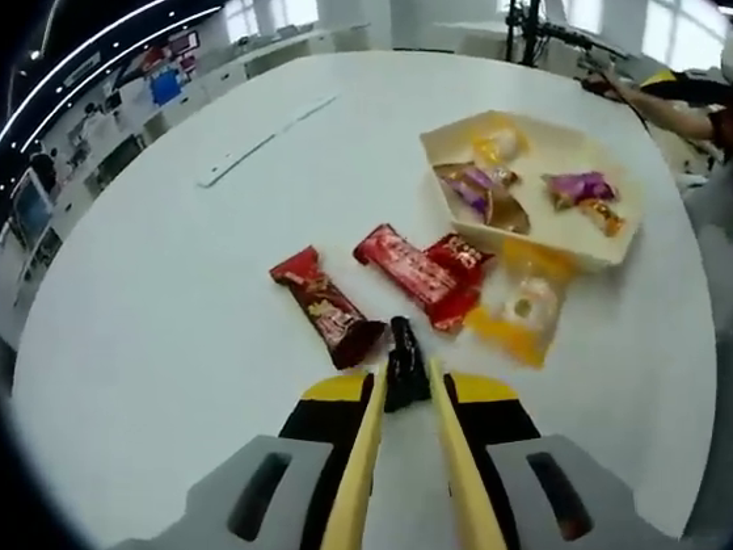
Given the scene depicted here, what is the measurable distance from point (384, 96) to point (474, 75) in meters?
0.229

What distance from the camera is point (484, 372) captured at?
0.451ft

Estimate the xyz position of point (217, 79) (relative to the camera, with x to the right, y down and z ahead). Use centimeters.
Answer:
(-126.7, -149.0, 155.5)

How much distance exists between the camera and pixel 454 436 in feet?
0.207

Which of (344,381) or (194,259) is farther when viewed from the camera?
(194,259)

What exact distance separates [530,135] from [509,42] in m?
1.533

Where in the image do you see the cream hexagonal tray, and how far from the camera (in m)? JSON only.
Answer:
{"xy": [614, 244], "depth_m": 0.146}

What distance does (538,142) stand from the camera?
23.8 cm

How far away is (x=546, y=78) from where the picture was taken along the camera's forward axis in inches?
16.83

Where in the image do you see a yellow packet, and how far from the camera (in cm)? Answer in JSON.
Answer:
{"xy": [515, 313], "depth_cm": 13.2}

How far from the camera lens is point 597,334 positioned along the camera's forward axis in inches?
5.10

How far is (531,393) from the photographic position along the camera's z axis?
0.123 m

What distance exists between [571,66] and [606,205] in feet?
6.040

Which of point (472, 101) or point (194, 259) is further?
point (472, 101)

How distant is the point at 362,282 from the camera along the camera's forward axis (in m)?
0.186

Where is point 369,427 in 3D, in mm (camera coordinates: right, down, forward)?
(-1, 45, 74)

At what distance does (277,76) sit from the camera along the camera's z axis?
0.678 meters

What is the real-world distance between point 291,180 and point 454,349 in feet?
0.759

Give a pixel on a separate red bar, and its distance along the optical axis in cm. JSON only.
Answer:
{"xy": [321, 306], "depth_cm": 16.5}

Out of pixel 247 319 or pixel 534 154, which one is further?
pixel 534 154
